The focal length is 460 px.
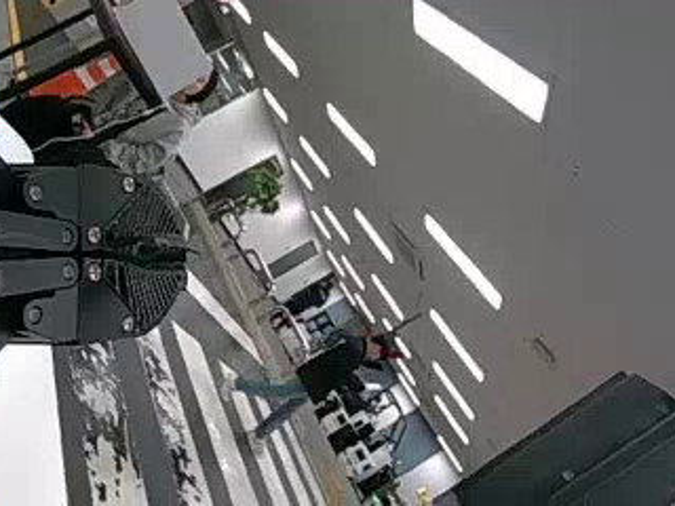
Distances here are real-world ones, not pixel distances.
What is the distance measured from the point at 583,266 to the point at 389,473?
7.22 metres

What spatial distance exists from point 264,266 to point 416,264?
2549 mm

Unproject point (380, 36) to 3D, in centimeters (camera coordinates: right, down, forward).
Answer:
(36.3, -183.3, 386.2)

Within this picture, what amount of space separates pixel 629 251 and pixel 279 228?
216.43 inches

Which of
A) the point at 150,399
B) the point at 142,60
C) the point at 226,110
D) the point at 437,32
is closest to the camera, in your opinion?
the point at 142,60

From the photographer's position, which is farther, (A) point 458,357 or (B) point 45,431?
(A) point 458,357

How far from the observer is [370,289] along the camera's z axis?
783.1 cm

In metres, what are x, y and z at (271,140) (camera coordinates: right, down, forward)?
(-1.035, -1.754, 7.079)

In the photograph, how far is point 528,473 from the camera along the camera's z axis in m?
1.38

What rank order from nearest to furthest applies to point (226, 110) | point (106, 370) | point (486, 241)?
1. point (106, 370)
2. point (486, 241)
3. point (226, 110)

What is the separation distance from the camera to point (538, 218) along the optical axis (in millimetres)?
3140

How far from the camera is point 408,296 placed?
7041mm

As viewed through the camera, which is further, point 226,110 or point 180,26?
point 226,110

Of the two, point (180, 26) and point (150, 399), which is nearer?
point (180, 26)

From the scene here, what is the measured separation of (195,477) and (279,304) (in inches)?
198.83

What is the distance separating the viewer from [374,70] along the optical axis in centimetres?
429.1

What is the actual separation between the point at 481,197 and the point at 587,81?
4.982 ft

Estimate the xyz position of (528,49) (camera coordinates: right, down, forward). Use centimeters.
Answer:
(102.9, -110.2, 247.6)

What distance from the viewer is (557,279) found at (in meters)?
3.33

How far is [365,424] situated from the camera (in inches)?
351.95

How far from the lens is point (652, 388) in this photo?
4.734 ft

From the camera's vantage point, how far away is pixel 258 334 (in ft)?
23.67

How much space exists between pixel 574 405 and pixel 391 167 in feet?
12.92
